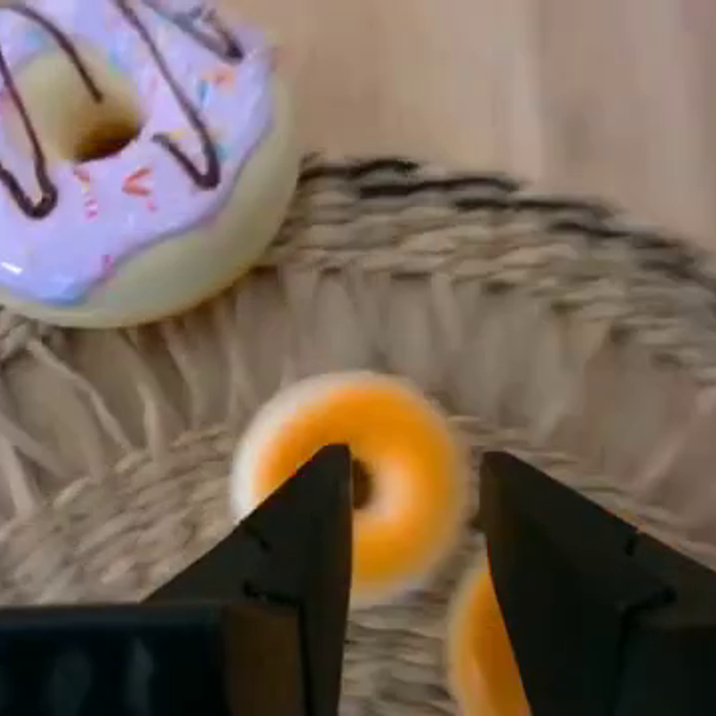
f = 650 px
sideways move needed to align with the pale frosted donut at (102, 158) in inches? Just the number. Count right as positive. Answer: -2.7
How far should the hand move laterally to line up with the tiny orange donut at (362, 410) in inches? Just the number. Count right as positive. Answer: -0.4
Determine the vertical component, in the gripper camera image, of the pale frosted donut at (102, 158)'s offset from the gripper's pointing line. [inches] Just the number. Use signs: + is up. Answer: 2.0
